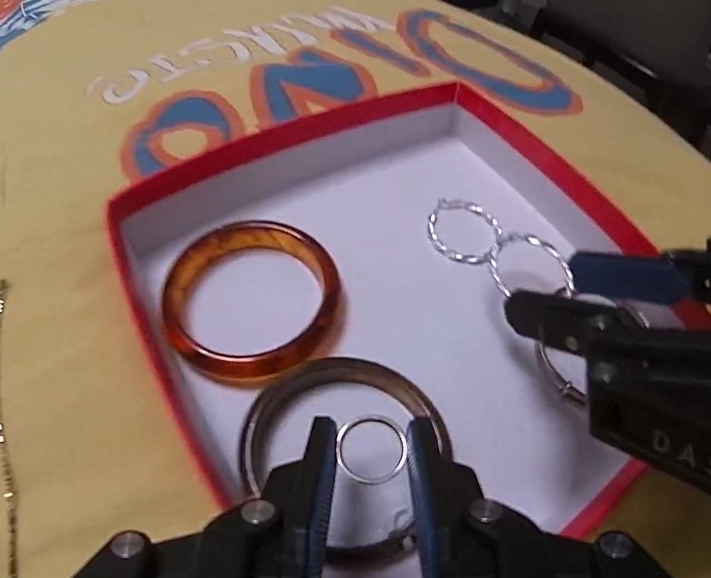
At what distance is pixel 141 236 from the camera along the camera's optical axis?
0.589 feet

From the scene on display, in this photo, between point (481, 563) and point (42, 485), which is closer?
point (481, 563)

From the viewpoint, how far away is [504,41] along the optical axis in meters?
0.380

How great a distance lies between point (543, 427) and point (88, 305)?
8.01 inches

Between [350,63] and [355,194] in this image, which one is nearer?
[355,194]

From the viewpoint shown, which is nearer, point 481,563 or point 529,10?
point 481,563

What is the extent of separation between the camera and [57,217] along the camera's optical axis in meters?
0.203

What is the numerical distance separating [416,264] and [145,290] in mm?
121

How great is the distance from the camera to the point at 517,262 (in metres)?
0.200

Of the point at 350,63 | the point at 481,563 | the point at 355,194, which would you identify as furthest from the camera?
the point at 350,63

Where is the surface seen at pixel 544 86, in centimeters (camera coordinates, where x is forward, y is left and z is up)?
(31.2, -15.7, 17.4)

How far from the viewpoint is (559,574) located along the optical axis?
0.059m

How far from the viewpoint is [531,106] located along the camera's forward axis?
28.4cm

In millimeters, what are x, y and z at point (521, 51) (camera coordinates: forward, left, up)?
(370, -166, 245)

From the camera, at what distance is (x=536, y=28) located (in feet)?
2.769

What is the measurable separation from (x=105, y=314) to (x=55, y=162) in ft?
0.507

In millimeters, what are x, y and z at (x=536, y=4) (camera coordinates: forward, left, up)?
(1353, -705, 1161)

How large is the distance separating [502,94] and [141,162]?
255 mm

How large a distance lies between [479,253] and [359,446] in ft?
0.358

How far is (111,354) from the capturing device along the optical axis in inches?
6.21

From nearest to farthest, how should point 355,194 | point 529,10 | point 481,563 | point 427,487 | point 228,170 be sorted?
point 481,563 < point 427,487 < point 228,170 < point 355,194 < point 529,10

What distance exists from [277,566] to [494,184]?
8.63 inches

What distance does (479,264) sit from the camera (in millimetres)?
199
